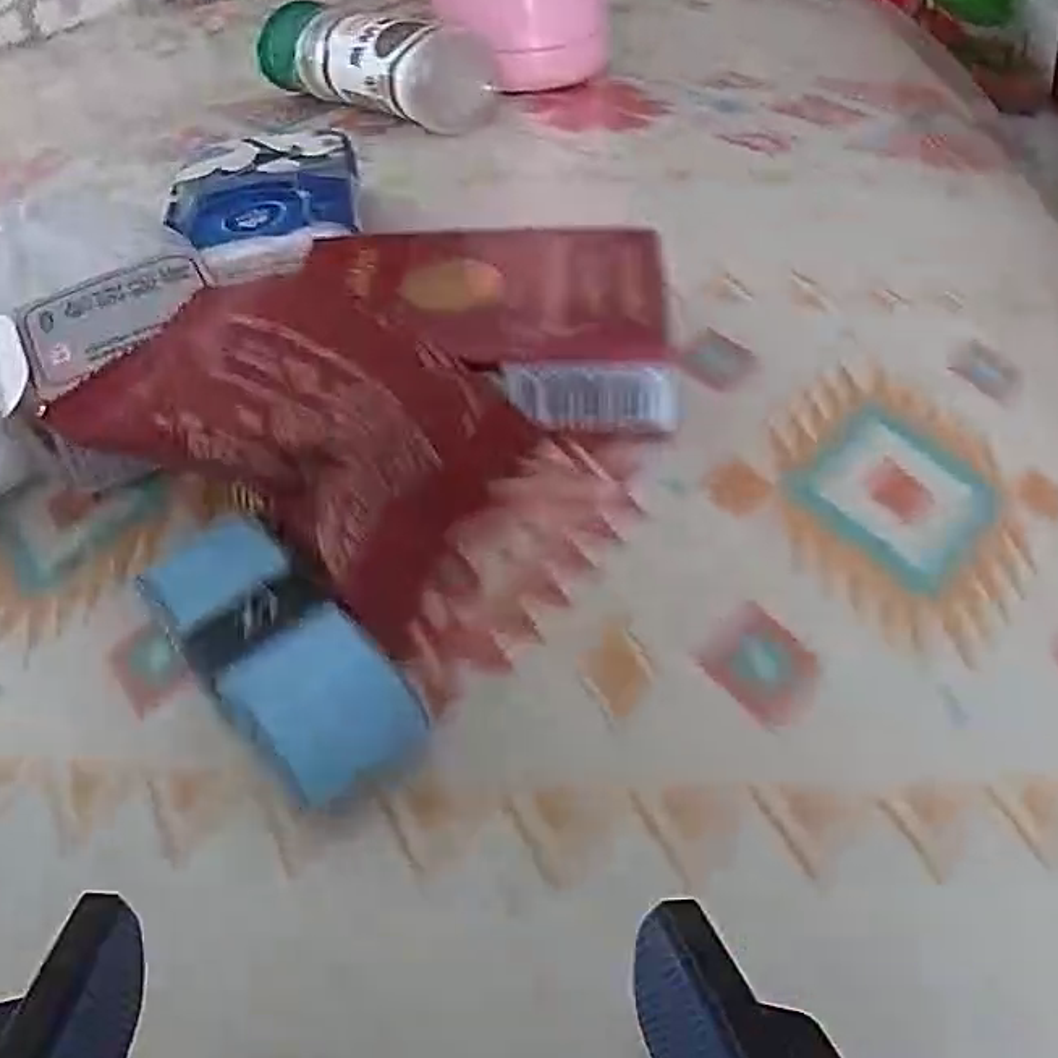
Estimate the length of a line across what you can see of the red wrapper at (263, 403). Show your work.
True size ≈ 6.8 cm
Edges: (158, 334), (454, 530)
Size in the image = √((454 − 158)² + (530 − 334)²) = 355 px
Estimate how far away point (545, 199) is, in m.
0.277
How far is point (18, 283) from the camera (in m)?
0.227
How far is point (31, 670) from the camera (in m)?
0.195
